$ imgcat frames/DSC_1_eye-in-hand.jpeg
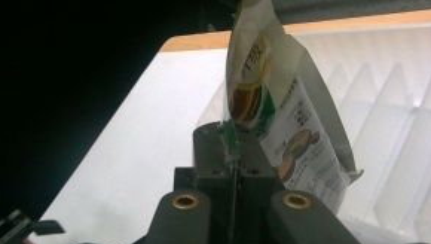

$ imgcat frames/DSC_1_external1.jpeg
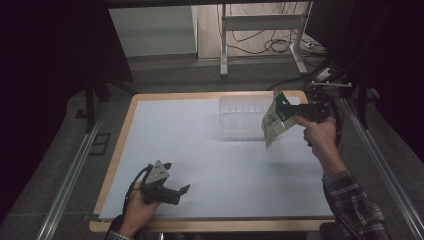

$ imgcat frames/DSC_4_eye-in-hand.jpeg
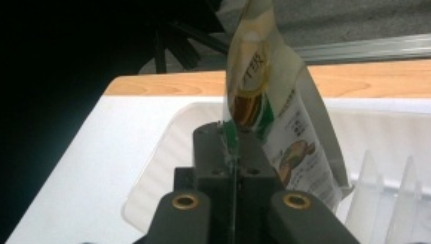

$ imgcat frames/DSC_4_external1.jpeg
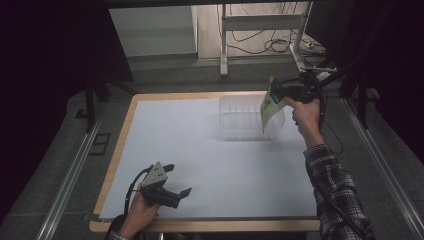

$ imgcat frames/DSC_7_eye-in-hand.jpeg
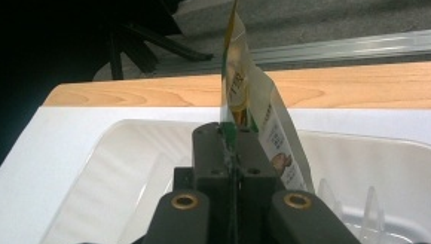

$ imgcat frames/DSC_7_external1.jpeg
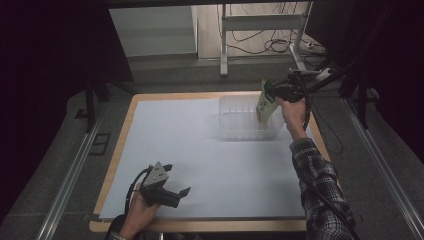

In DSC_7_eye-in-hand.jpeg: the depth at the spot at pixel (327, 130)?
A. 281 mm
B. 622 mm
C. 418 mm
A
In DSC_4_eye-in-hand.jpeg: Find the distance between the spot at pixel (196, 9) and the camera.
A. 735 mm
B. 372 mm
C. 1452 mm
C
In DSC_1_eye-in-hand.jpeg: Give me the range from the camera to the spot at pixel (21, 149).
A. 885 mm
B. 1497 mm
A
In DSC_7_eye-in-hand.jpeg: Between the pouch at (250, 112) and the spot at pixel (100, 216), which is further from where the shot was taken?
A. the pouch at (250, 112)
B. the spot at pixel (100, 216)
B
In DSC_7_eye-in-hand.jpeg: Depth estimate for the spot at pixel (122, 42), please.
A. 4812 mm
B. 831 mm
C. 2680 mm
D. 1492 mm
D
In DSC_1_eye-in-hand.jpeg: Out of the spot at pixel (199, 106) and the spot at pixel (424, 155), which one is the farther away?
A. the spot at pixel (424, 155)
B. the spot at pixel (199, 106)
B
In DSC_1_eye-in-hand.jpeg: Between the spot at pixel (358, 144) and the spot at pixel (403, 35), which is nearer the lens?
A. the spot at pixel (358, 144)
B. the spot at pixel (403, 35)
B
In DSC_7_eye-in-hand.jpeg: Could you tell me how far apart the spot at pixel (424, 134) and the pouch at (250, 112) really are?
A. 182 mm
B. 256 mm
A
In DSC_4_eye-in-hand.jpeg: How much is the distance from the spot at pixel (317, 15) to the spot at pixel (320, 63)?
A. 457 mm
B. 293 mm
B
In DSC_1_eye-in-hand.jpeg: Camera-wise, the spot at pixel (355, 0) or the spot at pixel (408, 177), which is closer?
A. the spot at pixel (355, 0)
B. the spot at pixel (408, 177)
B
